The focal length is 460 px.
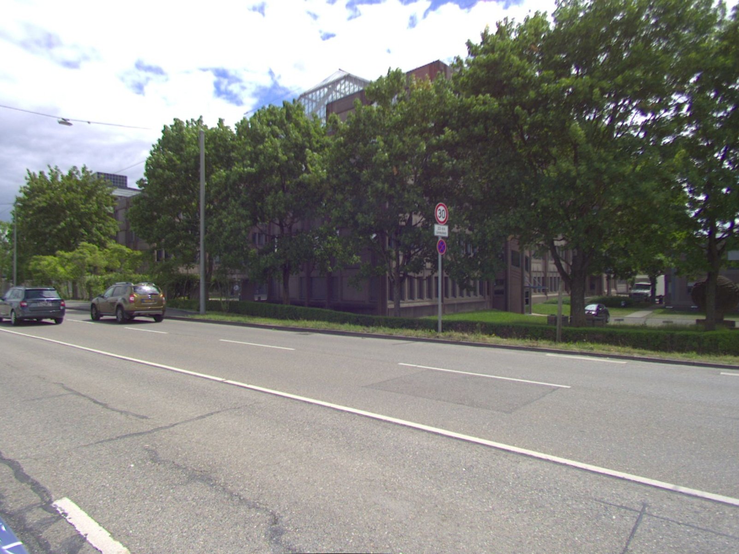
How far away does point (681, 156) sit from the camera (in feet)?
48.6

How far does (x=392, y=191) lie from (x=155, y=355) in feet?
37.5

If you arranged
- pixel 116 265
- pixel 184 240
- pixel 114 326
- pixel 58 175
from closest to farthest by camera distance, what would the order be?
pixel 114 326 → pixel 184 240 → pixel 116 265 → pixel 58 175

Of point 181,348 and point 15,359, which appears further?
point 181,348

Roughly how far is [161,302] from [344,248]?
994cm

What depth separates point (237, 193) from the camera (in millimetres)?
24254

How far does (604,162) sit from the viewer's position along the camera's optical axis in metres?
16.4

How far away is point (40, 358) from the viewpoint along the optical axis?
8.96m

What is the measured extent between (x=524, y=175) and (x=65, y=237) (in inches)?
1920

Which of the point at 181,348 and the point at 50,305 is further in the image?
the point at 50,305

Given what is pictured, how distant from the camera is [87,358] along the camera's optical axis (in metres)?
8.96

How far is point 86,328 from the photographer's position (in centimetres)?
1610

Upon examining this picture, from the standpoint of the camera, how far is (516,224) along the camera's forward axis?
1822 cm

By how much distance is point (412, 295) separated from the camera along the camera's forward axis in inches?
1358

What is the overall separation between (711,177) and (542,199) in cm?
548

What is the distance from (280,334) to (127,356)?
572cm

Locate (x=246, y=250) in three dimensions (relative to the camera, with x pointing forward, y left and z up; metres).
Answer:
(24.00, 6.51, 1.38)

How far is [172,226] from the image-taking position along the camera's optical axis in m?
27.9

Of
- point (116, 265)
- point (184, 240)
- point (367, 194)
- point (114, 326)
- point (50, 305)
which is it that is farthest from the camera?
point (116, 265)

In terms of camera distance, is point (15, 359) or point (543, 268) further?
point (543, 268)

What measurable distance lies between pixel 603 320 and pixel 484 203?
10.2 meters

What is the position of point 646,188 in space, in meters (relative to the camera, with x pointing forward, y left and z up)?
(14.92, -8.60, 2.69)

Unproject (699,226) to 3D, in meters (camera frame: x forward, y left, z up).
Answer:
(20.92, -14.26, 2.13)
